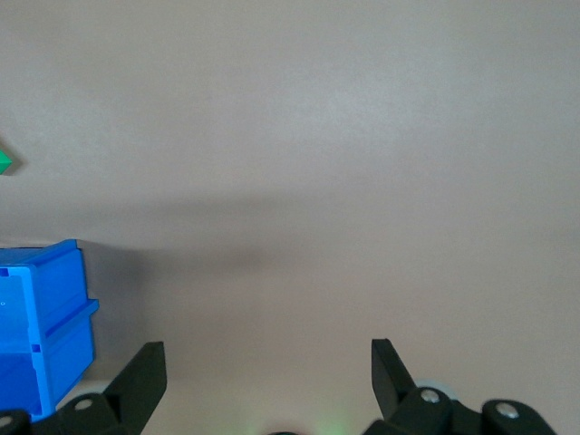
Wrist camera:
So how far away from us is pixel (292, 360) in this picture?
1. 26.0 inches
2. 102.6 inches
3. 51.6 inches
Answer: 1. 26.0 inches
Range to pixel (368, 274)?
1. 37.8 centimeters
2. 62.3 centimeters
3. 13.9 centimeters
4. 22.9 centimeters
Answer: 2. 62.3 centimeters
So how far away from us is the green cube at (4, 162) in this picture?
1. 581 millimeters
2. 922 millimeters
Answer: 1. 581 millimeters
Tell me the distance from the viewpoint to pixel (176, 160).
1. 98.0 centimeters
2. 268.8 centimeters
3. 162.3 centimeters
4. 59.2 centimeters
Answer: 4. 59.2 centimeters
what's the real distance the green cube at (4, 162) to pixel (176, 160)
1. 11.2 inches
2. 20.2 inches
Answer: 1. 11.2 inches
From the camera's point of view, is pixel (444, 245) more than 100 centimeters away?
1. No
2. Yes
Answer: 1. No
